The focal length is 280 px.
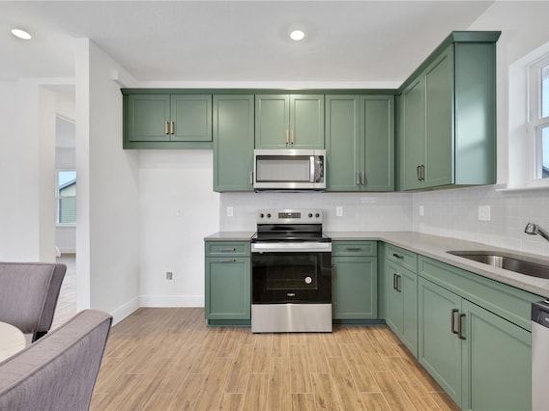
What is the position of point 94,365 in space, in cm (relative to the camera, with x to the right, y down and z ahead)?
(-34, 31, 56)

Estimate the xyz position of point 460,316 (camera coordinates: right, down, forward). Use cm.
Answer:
(103, 61, 153)

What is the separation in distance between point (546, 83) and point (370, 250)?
1.80m

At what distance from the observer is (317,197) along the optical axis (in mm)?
3363

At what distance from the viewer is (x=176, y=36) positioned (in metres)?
2.49

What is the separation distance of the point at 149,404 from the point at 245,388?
0.60 metres

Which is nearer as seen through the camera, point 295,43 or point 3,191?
point 295,43

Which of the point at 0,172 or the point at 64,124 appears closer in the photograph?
the point at 0,172

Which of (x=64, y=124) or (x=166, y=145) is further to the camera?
(x=64, y=124)

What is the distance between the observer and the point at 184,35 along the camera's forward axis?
2473 mm

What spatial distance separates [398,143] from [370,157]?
1.05 ft

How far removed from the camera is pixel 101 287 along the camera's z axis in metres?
2.72

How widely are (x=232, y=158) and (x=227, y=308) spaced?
1.56m

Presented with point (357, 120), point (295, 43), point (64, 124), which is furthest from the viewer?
point (64, 124)

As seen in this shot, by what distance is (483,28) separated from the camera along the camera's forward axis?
213 centimetres

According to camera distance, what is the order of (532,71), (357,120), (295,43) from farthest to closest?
(357,120) > (295,43) > (532,71)

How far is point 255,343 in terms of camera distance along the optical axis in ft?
8.32

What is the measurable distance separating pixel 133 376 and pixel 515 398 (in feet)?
7.44

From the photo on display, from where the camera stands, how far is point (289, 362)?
2.22 meters

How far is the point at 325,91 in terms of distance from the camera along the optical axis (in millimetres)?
3057

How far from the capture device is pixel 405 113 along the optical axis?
110 inches

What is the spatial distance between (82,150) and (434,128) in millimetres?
2982

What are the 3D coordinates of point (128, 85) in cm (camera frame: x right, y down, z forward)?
(-160, -132, 318)
